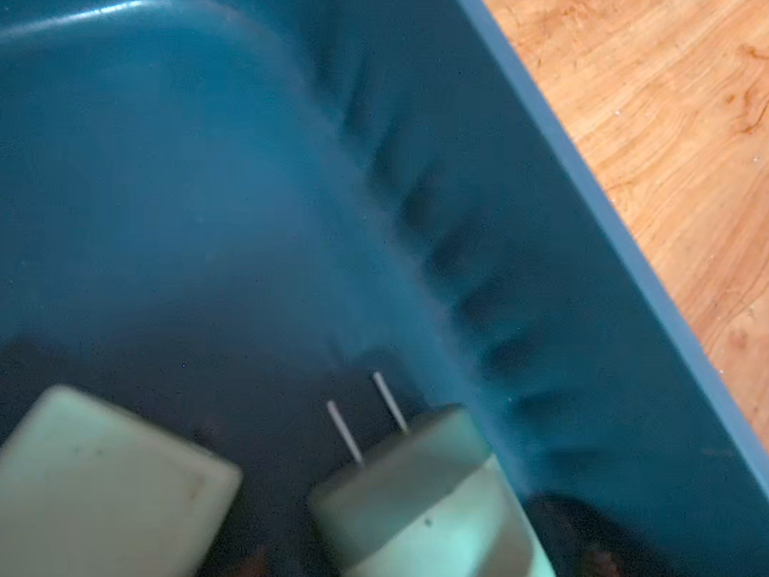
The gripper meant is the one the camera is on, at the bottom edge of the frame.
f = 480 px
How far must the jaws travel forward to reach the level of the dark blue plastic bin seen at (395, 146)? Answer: Roughly 79 millimeters.
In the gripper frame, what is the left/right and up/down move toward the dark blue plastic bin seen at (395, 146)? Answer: Left: 7 millimeters; up: 63 millimeters.
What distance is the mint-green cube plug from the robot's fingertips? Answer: Roughly 9 millimeters.
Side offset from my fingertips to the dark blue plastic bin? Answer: Left: 7 millimeters.
